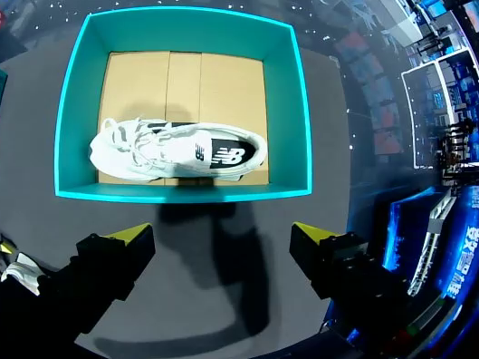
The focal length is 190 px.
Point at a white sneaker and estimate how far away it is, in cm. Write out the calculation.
Location: (144, 150)
Endpoints: (177, 177), (179, 123)
Span in the image = √((179 − 177)² + (177 − 123)²) = 54 px
Actual span ≈ 7.7 cm
Distance = focal length × actual span ÷ span in the image = 190 × 7.7 ÷ 54 = 27.1 cm
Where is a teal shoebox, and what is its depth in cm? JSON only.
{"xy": [150, 28], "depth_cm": 27.6}
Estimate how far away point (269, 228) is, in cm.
39.5
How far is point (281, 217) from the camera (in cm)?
40.2
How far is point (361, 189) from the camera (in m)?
1.22
